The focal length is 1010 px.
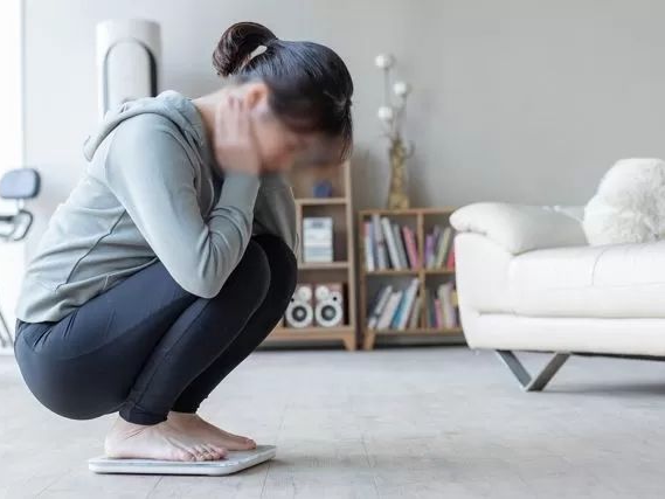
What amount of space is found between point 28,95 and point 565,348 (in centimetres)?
367

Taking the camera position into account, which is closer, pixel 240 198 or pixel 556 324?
pixel 240 198

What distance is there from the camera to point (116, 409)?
168 centimetres

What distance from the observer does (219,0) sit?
5531 mm

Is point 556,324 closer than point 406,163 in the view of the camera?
Yes

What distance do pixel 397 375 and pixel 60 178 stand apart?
103 inches

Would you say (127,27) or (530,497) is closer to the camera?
(530,497)

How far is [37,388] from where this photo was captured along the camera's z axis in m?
1.63

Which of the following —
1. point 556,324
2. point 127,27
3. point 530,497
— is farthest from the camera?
point 127,27

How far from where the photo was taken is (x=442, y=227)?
5463 mm

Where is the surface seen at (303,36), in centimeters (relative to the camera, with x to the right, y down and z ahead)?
(-16, -116, 552)

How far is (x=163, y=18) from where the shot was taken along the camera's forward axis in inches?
217

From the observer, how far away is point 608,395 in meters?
2.82

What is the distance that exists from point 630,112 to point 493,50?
2.67 ft

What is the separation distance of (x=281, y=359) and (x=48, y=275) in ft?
10.0

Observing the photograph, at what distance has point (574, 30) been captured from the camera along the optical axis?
554 centimetres

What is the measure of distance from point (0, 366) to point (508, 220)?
94.1 inches

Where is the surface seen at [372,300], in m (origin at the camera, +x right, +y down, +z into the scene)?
(0.21, 0.27, 5.31)

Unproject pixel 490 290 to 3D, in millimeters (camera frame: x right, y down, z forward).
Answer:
(482, 125, 3103)

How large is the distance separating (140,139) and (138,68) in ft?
12.1

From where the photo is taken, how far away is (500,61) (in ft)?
18.2

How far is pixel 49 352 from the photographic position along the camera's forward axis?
158 centimetres

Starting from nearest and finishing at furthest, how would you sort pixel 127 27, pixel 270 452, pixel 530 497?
pixel 530 497 < pixel 270 452 < pixel 127 27
